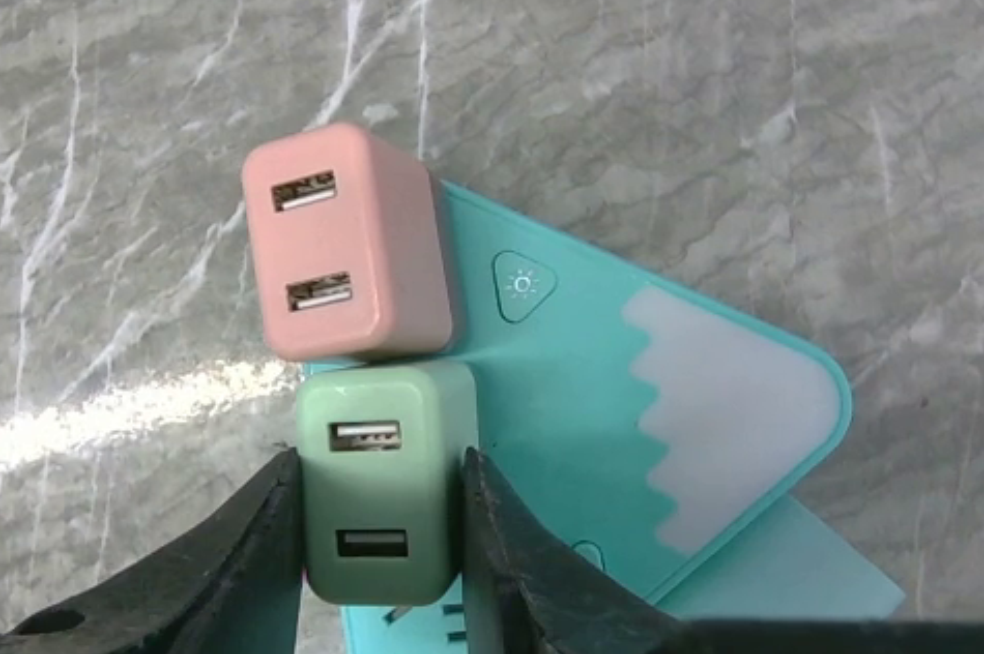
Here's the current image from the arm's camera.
Input: If the teal power strip were picked up and set down at the pink plug block located at (x=344, y=241), which way would it have moved across the image: left or right?
Output: left
Input: From the camera's view, to reach the green plug block located at (x=386, y=474), which way must the teal power strip travel horizontally?
Output: left
Input: The teal power strip is the goal: which vertical direction on screen gets the pink plug block located at (x=344, y=241) there?
Output: down
Input: To get the green plug block located at (x=386, y=474) onto the pink plug block located at (x=344, y=241), is the required image direction down or up?
Output: up
Input: Does the width of the green plug block located at (x=386, y=474) fall short of 0.01 meters?
Output: No.
